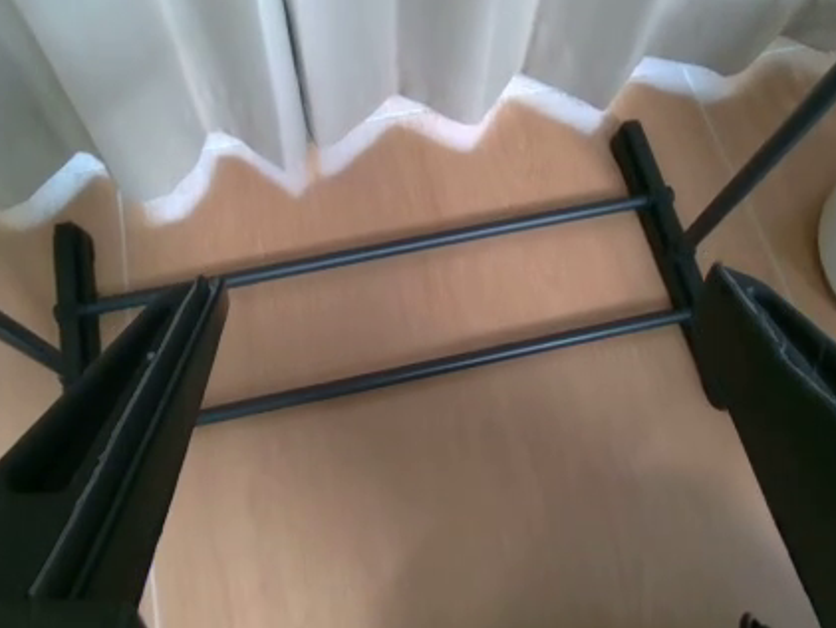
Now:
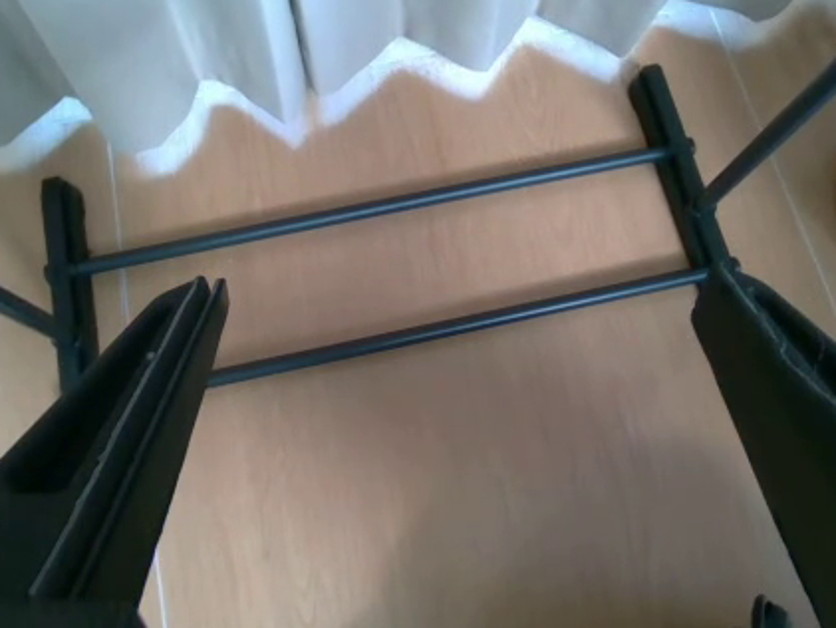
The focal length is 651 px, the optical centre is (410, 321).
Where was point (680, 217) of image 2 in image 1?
[662, 261]
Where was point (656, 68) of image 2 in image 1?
[635, 123]
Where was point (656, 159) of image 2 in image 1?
[638, 207]
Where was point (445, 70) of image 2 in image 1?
[438, 124]
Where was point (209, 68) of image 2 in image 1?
[217, 121]
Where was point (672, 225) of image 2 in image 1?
[655, 269]
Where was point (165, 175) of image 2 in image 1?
[172, 222]
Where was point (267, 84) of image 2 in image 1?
[270, 134]
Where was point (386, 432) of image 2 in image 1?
[382, 467]
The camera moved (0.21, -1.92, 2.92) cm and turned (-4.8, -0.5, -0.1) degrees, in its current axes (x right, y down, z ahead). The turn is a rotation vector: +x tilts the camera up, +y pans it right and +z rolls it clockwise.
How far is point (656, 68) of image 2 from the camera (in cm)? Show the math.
In image 1: (635, 123)
Lens distortion: small
Corrected for the turn = (635, 123) rotated by (4.8, 0.5, 0.1) degrees = (649, 61)
Shift in x = 649 - 656 = -7 px, too small to triangulate
Depth ≈ 82.7 cm
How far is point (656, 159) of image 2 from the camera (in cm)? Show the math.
In image 1: (638, 207)
Lens distortion: small
Corrected for the turn = (638, 207) rotated by (4.8, 0.5, 0.1) degrees = (649, 150)
Shift in y = 150 - 159 = -9 px, too small to triangulate
Depth ≈ 80.8 cm
